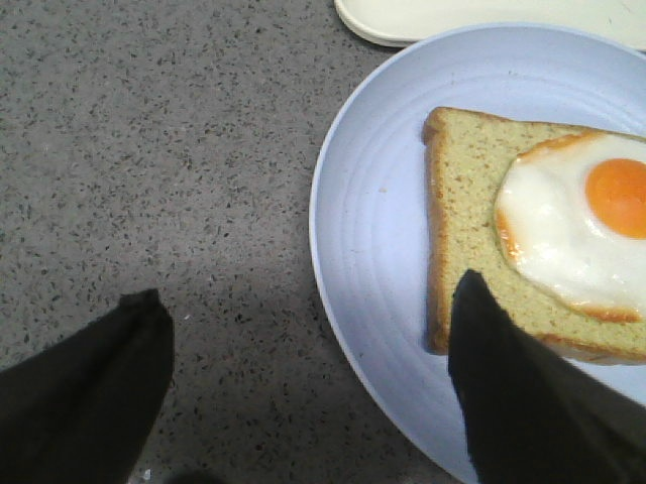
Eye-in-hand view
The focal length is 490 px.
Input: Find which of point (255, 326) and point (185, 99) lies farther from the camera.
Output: Point (185, 99).
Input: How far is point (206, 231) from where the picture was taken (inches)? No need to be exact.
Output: About 9 inches.
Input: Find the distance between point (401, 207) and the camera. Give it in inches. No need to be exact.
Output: About 9 inches.
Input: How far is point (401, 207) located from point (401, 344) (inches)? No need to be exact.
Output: About 3 inches.
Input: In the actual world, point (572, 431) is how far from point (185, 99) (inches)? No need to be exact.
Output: About 9 inches.
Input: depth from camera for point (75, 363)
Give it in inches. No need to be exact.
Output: About 3 inches.
